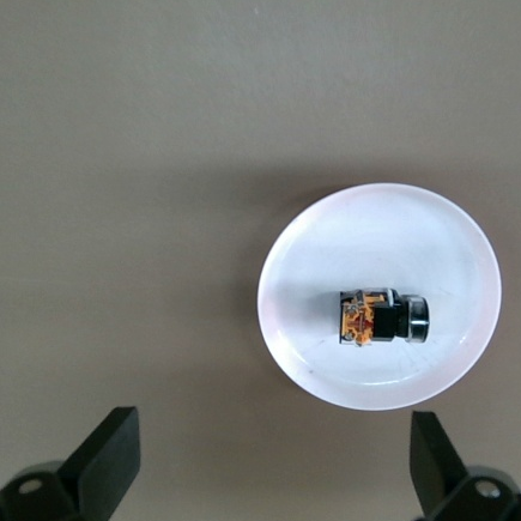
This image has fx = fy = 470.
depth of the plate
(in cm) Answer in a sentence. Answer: From the viewpoint of this photo, the plate is 35 centimetres away.
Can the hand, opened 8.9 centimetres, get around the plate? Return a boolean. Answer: False
